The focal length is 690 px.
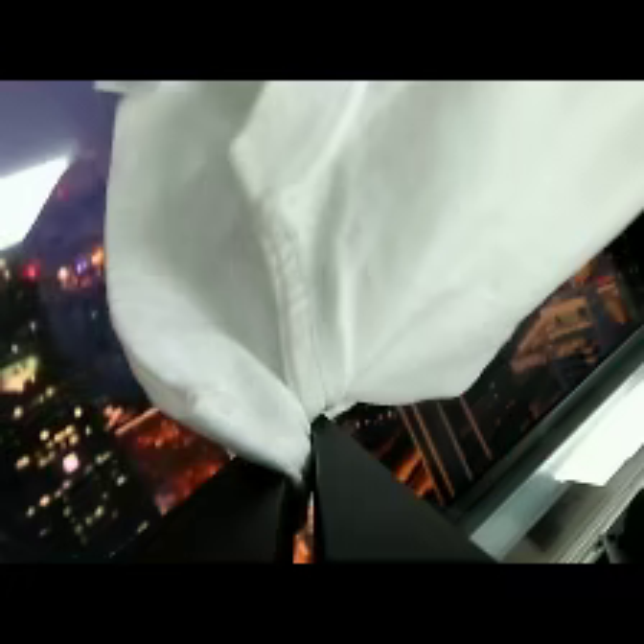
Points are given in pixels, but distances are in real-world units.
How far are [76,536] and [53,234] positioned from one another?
19.3cm

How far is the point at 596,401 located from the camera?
2.521 feet

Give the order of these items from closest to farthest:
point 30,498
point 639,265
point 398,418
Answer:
point 30,498 < point 398,418 < point 639,265

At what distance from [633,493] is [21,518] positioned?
632mm

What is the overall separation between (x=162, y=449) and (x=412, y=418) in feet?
0.804

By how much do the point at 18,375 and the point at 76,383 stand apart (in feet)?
0.117

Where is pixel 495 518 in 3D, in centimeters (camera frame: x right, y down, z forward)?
(18.8, 17.8, 66.3)

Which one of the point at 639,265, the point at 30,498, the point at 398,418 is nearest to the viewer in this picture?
the point at 30,498

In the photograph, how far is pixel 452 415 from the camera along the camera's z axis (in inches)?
25.75

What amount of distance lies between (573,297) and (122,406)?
52.8 cm

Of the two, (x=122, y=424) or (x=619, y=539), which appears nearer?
(x=122, y=424)

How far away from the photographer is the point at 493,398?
68.7cm

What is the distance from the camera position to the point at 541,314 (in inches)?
28.90

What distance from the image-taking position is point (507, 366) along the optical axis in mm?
700

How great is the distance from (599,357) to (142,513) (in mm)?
561

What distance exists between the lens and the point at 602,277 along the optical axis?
79.9 cm

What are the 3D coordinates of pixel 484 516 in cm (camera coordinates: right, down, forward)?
(17.5, 17.4, 65.7)

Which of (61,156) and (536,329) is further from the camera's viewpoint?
(536,329)

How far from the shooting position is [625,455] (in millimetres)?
790

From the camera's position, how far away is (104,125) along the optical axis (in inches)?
18.16

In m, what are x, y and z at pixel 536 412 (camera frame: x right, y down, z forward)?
(0.247, 0.083, 0.724)

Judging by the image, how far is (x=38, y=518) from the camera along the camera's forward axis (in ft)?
1.407

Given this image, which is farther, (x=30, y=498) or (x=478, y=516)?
(x=478, y=516)
